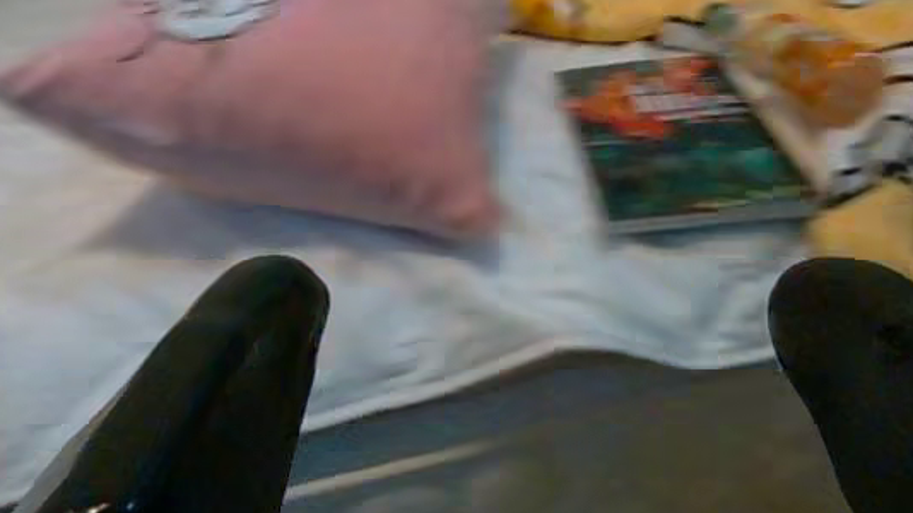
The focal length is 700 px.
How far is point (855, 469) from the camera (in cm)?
8.4
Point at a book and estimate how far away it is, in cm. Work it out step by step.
Pixel: (681, 144)
Edges: (588, 165), (764, 126)
Size in the image = √((764 - 588)² + (165 - 126)²) = 180 px
Real size ≈ 12.9 cm
Distance from the camera = focal length × real size / size in the image = 700 × 12.9 / 180 = 50.2 cm
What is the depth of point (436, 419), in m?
0.385
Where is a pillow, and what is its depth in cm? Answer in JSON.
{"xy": [277, 72], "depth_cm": 37.0}
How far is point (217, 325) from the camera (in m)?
0.077
